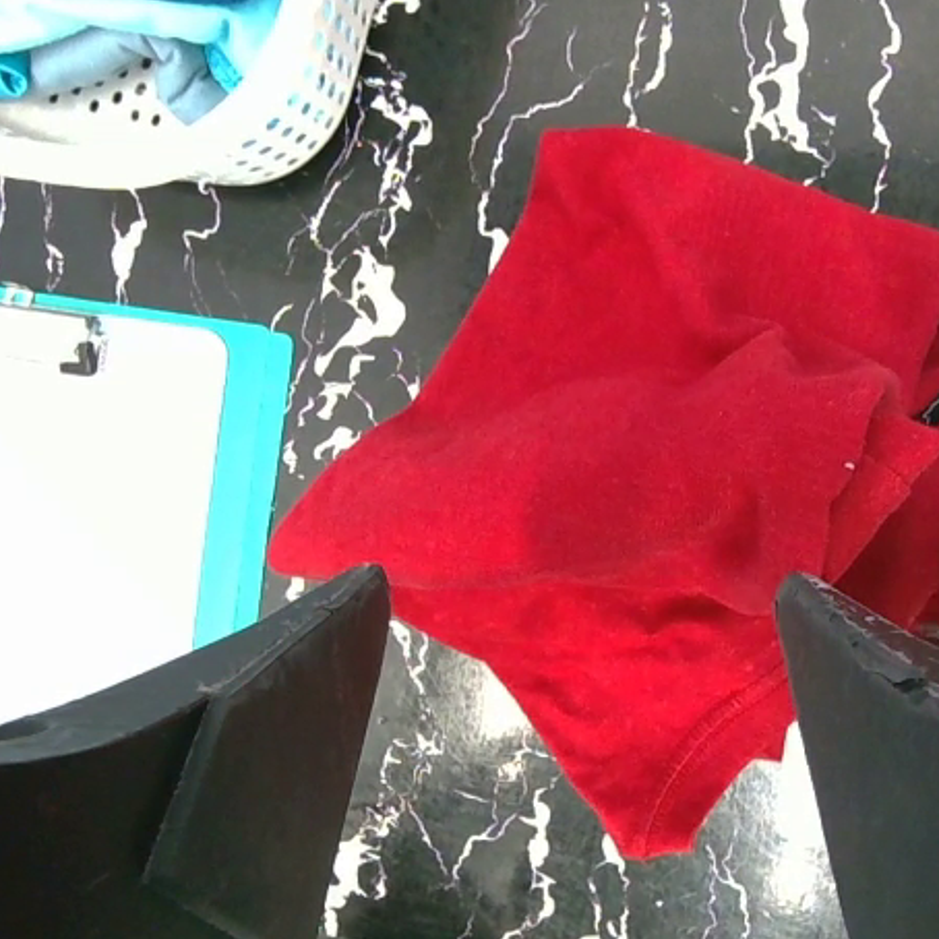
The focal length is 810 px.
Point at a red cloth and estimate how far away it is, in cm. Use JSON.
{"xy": [660, 422], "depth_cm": 20.7}
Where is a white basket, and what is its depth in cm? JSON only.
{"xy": [315, 38], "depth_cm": 28.5}
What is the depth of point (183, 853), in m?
0.077
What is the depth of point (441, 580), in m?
0.224
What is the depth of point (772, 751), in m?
0.322
